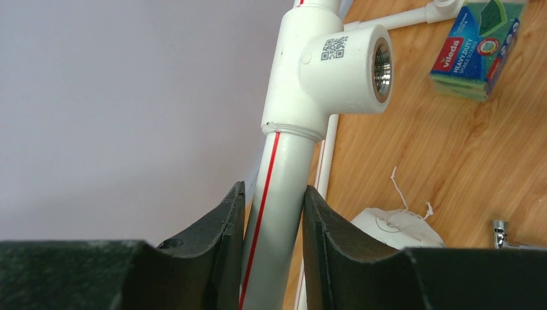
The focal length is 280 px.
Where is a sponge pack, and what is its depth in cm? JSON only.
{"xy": [478, 52], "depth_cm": 37.9}
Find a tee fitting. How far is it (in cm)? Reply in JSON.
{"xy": [336, 64], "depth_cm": 11.0}
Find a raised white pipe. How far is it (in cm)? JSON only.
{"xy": [273, 214], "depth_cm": 12.3}
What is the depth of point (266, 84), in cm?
60.1
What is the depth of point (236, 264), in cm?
7.5
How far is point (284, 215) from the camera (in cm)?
12.3
